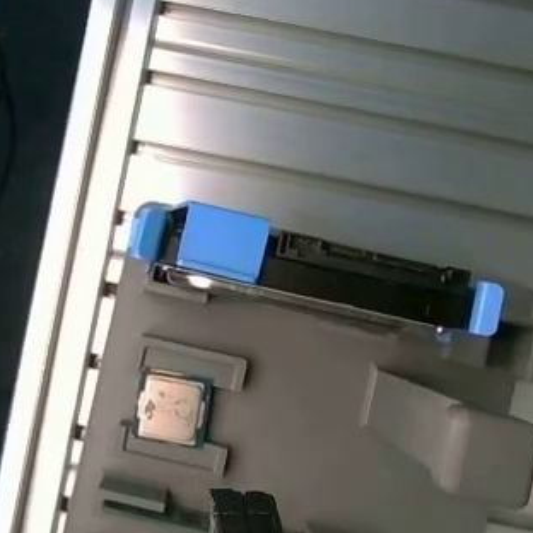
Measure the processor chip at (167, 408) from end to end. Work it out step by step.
True size ≈ 3.5 cm
Endpoints: (137, 403), (204, 415)
Size in pixels = √((204 − 137)² + (415 − 403)²) = 68 px
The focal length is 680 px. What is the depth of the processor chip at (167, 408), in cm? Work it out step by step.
Distance = focal length × true size ÷ size in pixels = 680 × 3.5 ÷ 68 = 35.0 cm
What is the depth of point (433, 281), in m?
0.213
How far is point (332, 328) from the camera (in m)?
0.361
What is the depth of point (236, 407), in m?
0.361
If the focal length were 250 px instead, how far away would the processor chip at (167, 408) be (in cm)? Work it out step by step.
Distance = focal length × true size ÷ size in pixels = 250 × 3.5 ÷ 68 = 12.9 cm
